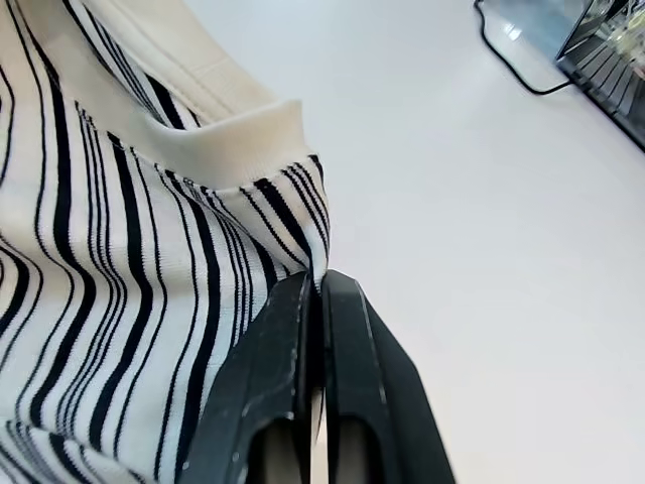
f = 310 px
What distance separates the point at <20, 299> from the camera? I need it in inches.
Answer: 3.8 in
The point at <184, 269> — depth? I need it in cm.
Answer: 10.4 cm
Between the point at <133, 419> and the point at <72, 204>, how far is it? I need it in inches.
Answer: 2.9 in
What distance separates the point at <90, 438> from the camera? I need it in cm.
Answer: 8.5 cm
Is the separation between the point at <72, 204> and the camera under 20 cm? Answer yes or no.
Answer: yes
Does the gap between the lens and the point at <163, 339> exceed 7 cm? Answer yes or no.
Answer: yes
